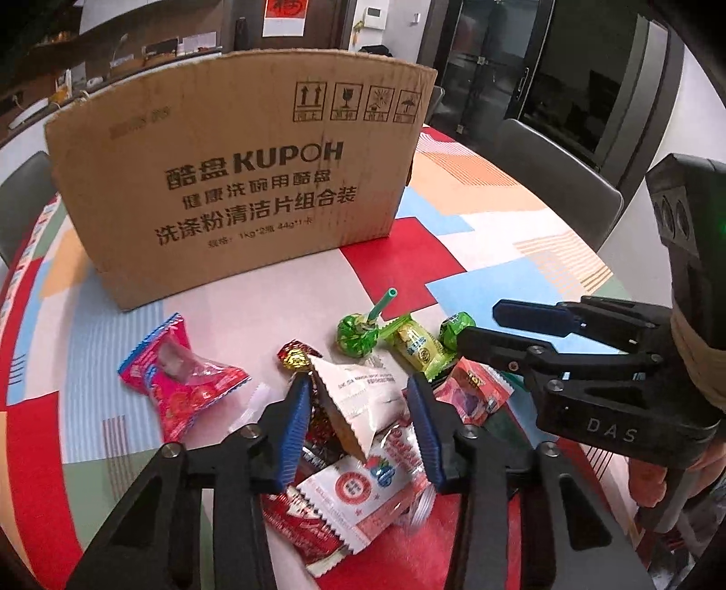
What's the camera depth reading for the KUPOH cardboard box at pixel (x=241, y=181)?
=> Approximately 0.133 m.
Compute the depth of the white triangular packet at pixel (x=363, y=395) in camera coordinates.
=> It's roughly 0.112 m from the lens.
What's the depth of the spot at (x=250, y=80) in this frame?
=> About 0.090 m.
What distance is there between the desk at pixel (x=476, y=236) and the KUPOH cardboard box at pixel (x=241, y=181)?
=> Just about 0.235 m.
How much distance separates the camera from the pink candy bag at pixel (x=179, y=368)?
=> Maybe 0.118 m.
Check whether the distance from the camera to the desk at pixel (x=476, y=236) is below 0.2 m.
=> no
